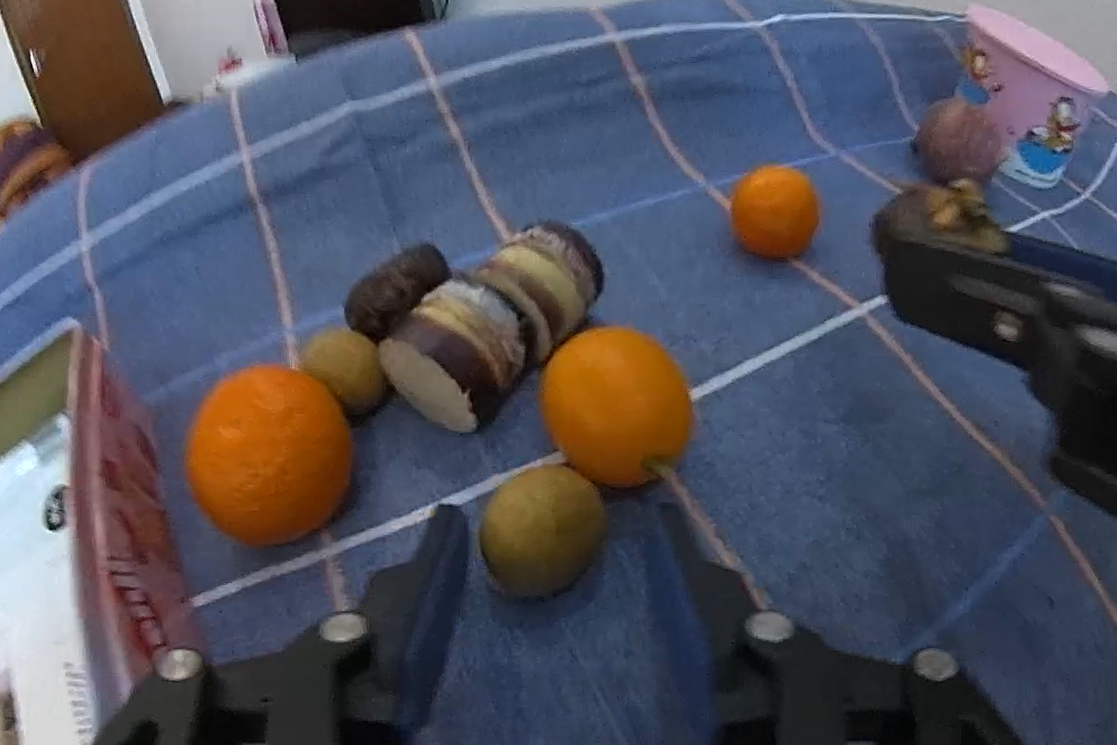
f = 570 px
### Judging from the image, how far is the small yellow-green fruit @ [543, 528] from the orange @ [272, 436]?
6.7cm

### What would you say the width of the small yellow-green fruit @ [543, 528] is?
2.8cm

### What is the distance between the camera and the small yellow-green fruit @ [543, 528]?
11.4cm

